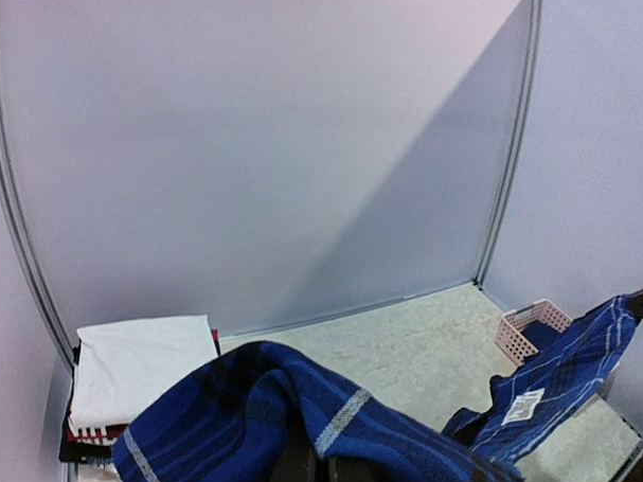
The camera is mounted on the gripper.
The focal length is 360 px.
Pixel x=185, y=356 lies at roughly 55.1 cm from the camera.
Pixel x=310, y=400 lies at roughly 8.0 cm from the camera.
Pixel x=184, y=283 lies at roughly 72.2 cm from the camera.
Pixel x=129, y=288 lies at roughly 67.7 cm from the camera.
